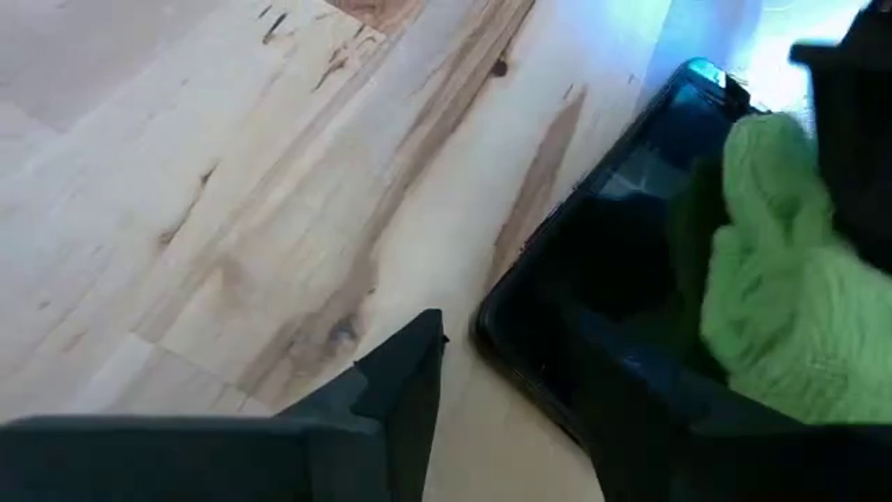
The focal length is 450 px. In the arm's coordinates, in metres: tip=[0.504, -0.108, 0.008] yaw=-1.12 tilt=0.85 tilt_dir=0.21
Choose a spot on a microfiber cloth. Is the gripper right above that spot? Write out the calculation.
Microfiber cloth: pixel (797, 300)
Where the gripper would land: (482, 343)
Gap right in the image ≈ 0.076 m
Gap up in the image ≈ 0.009 m
Image right, in the arm's axes = (cos(yaw), sin(yaw)) = (cos(-1.12), sin(-1.12)) = (0.436, -0.900)
Image up, in the arm's axes = (-sin(yaw), cos(yaw)) = (0.900, 0.436)
Move = gap right * image right + gap up * image up = 0.076 * (0.436, -0.900) + 0.009 * (0.900, 0.436) = (0.041, -0.064) m
New position = tip + move = (0.504, -0.108) + (0.041, -0.064) = (0.545, -0.172) m
Length of the move = sqrt(0.041^2 + (-0.064)^2) = 0.076 m
Lined up (within 0.02 m)? 0.076 >= 0.02, so no
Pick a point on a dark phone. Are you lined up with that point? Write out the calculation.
Dark phone: pixel (595, 264)
Where the gripper would land: (482, 343)
Gap right in the image ≈ 0.036 m
Gap up in the image ≈ 0.026 m
Image right, in the arm's axes = (cos(yaw), sin(yaw)) = (cos(-1.12), sin(-1.12)) = (0.436, -0.900)
Image up, in the arm's axes = (-sin(yaw), cos(yaw)) = (0.900, 0.436)
Move = gap right * image right + gap up * image up = 0.036 * (0.436, -0.900) + 0.026 * (0.900, 0.436) = (0.039, -0.021) m
New position = tip + move = (0.504, -0.108) + (0.039, -0.021) = (0.543, -0.129) m
Length of the move = sqrt(0.039^2 + (-0.021)^2) = 0.044 m
Lined up (within 0.02 m)? 0.044 >= 0.02, so no
